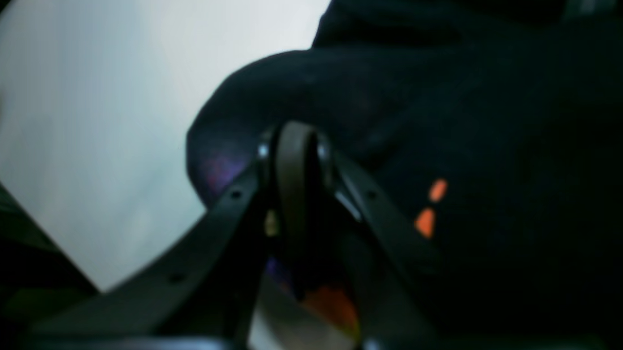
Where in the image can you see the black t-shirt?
(509, 154)

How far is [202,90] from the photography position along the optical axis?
0.221 metres

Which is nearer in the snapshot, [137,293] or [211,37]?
[137,293]

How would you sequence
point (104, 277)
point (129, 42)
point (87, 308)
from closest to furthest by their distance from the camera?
point (87, 308) → point (104, 277) → point (129, 42)

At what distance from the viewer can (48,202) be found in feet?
0.765

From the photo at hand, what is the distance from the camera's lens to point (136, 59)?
261 millimetres

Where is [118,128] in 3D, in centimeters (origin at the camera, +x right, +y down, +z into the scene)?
(-14.9, -3.6, 23.7)

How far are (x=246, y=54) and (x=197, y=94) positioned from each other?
0.045 meters

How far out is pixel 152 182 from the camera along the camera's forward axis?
20.5 centimetres

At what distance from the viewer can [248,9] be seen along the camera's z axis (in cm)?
23.8

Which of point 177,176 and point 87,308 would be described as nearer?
point 87,308

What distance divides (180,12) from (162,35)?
26 mm

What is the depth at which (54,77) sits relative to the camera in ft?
0.948

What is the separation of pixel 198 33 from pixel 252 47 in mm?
59

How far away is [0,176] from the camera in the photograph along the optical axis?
0.265 meters

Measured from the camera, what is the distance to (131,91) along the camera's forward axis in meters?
0.247

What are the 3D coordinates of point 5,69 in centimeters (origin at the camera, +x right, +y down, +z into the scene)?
(-33.3, -11.5, 32.6)
